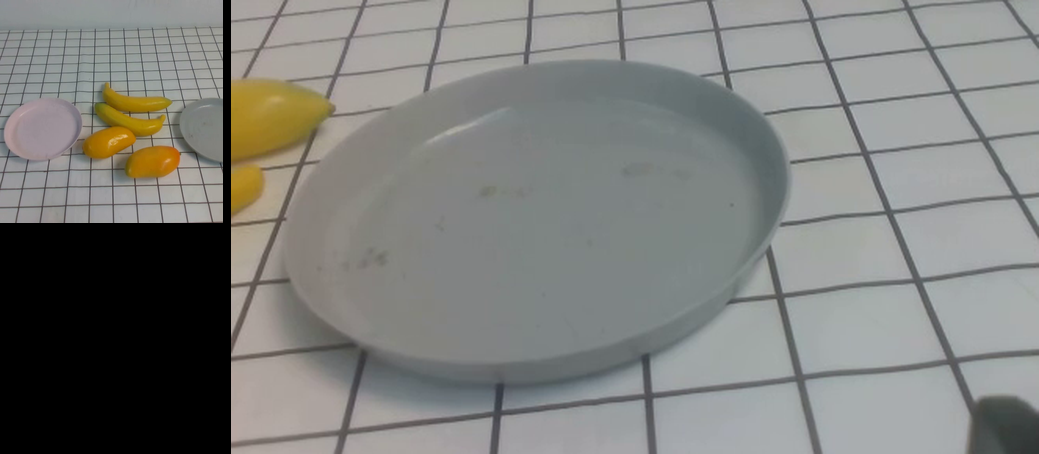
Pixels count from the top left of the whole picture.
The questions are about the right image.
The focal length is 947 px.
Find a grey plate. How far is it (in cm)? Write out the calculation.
Position in the image: (546, 212)
Opposite edges: (288, 273), (789, 173)
Size in the image = √((789 − 288)² + (273 − 173)²) = 511 px
Physical size ≈ 18.4 cm
Distance = focal length × physical size ÷ size in the image = 947 × 18.4 ÷ 511 = 34.1 cm
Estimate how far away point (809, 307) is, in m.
0.326
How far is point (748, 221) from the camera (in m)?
0.356
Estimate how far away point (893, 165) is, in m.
0.386
